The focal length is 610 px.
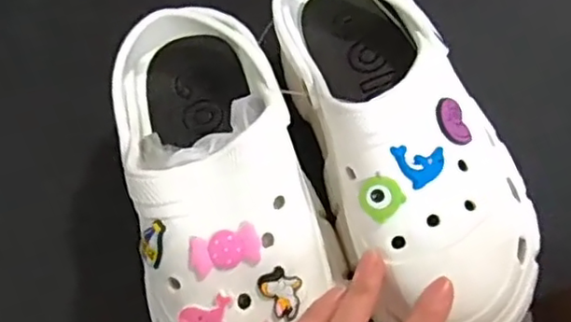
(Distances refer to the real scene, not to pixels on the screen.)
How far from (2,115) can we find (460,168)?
32.1 centimetres

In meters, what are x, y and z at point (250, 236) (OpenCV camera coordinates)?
(-0.017, 0.038, 0.317)

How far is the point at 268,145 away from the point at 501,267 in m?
0.139

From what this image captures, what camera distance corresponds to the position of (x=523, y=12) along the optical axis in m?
0.471

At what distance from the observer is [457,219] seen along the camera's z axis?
1.035 feet

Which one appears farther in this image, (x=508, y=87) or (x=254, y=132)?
(x=508, y=87)

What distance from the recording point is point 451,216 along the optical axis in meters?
0.315

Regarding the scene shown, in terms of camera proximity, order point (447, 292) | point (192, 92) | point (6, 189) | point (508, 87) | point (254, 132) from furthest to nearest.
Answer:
point (508, 87)
point (6, 189)
point (192, 92)
point (254, 132)
point (447, 292)

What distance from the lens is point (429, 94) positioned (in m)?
0.320

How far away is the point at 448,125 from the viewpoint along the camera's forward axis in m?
0.321

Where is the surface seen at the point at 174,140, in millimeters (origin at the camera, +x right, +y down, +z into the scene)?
(-66, -12, 376)

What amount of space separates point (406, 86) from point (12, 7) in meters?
0.329

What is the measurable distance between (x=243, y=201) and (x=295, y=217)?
0.029 meters

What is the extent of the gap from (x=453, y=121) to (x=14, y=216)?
0.297m

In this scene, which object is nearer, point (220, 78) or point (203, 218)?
point (203, 218)

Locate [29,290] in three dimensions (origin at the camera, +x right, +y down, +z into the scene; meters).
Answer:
(-0.164, 0.084, 0.421)

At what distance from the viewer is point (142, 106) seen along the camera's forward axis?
0.383 m

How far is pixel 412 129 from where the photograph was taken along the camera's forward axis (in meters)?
0.310

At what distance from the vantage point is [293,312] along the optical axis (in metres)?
0.311

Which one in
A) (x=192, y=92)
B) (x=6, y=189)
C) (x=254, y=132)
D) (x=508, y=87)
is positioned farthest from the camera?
(x=508, y=87)

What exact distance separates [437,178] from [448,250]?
3.8 cm

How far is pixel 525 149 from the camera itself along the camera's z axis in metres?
0.487

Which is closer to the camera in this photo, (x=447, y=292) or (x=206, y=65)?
(x=447, y=292)
